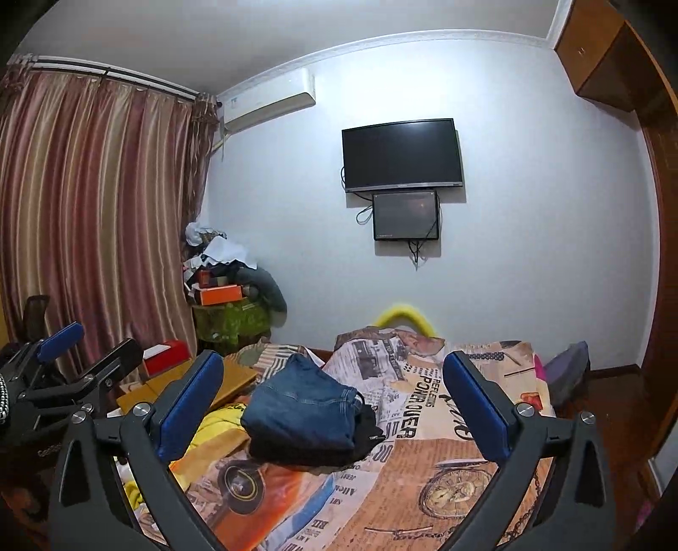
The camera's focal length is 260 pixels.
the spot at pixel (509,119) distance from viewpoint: 1.109 meters
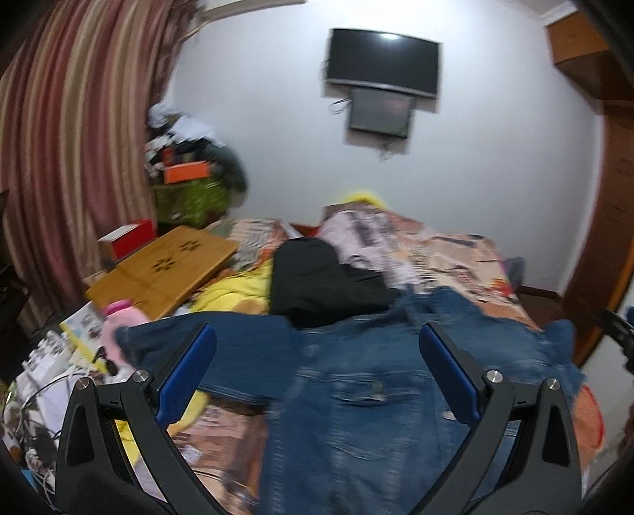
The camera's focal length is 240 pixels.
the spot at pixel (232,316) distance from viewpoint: 0.424 meters
